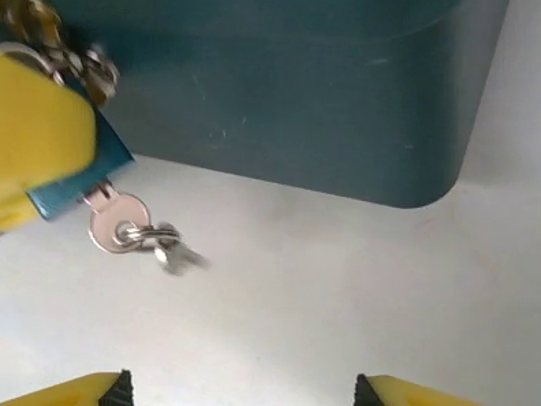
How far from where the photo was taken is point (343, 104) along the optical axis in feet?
0.346

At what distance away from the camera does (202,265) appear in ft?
0.608

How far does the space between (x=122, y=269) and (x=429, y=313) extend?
109 mm

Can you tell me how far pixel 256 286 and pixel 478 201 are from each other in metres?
0.073

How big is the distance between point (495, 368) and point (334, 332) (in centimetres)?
4.5

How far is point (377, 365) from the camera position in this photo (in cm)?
15.7

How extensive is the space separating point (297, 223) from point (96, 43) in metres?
0.088

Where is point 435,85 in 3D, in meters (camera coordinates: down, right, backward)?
(-0.021, 0.029, -0.097)

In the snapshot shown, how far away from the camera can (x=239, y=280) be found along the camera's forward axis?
7.04 inches

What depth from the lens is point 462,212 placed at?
159 millimetres

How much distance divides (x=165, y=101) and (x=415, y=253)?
0.085m

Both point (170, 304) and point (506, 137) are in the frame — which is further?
point (170, 304)

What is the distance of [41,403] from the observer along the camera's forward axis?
76 millimetres

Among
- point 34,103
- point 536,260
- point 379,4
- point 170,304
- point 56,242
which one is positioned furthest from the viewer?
point 56,242

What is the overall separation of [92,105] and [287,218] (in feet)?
0.261

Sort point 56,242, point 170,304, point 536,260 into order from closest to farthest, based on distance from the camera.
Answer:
1. point 536,260
2. point 170,304
3. point 56,242

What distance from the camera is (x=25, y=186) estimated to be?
0.105 meters

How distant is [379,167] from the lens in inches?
4.93

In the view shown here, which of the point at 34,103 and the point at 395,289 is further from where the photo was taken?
the point at 395,289

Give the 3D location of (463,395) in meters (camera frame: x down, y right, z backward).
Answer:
(0.052, 0.052, -0.147)

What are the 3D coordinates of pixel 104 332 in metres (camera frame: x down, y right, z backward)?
(0.048, -0.061, -0.193)

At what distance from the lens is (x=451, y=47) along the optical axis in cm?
9.0

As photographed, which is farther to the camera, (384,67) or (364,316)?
(364,316)
